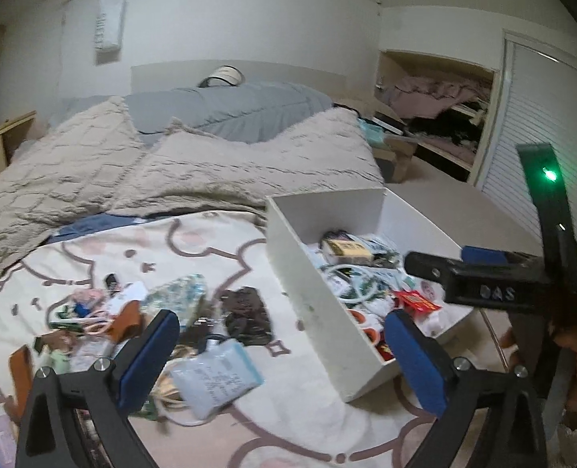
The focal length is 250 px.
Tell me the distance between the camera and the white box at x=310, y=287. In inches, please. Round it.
Approximately 11 in.
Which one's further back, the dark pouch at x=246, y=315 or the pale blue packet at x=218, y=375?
The dark pouch.
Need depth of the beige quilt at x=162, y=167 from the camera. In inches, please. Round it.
Approximately 21 in.
